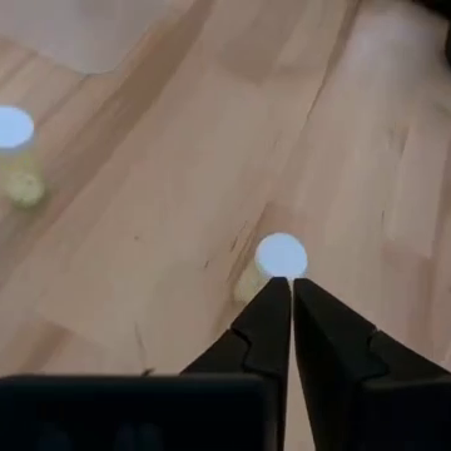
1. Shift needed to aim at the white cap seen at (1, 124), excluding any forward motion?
133 millimeters to the left, then 37 millimeters up.
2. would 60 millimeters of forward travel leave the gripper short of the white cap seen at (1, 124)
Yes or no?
Yes.
